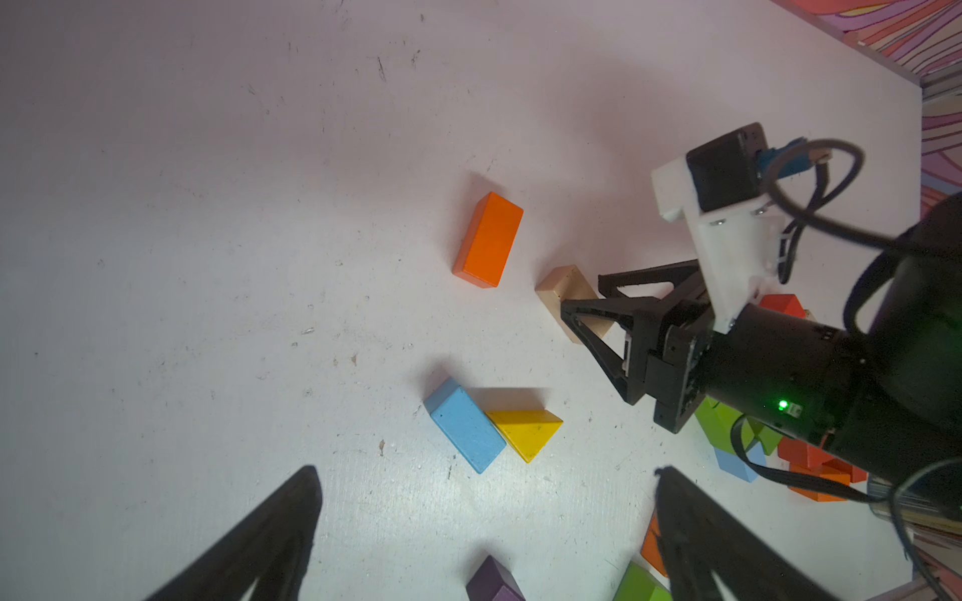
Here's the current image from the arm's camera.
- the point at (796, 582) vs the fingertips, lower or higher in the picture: Lower
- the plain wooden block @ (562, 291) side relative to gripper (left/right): Right
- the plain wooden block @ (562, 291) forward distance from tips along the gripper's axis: 6.9 in
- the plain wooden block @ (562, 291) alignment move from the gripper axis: 2.5 in right and 1.1 in down
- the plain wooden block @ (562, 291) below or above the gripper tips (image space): Above
